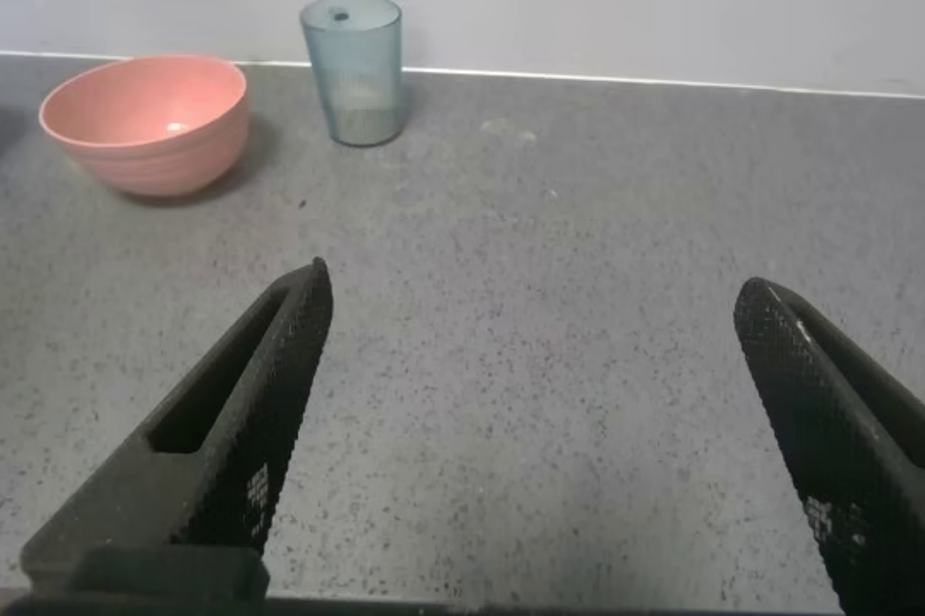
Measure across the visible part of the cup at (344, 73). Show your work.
Real size ≈ 7.5 cm
Endpoints: (313, 74), (401, 72)
Size in the image = sqrt((401 - 313)^2 + (74 - 72)^2) = 88 px
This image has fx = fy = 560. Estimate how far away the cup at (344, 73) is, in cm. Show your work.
Distance from the camera = focal length * real size / size in the image = 560 * 7.5 / 88 = 47.7 cm
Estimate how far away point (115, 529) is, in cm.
6.2
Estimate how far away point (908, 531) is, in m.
0.07
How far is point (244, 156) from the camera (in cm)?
50.5
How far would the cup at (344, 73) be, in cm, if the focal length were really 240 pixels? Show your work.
Distance from the camera = focal length * real size / size in the image = 240 * 7.5 / 88 = 20.5 cm
